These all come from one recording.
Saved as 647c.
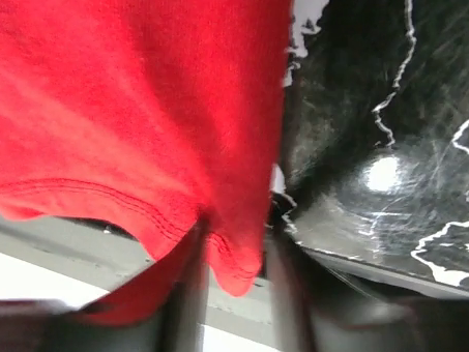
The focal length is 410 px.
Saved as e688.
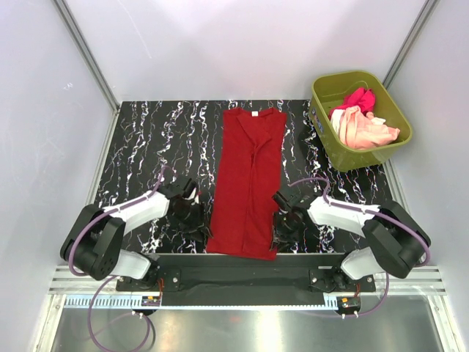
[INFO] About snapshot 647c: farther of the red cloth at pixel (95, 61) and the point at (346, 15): The red cloth at pixel (95, 61)
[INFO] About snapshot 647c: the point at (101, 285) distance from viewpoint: 32.0 cm
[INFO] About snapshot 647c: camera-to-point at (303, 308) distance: 7.4 cm
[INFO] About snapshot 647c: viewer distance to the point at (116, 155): 12.8 cm
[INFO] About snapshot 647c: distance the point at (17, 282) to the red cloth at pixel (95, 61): 45.5 cm
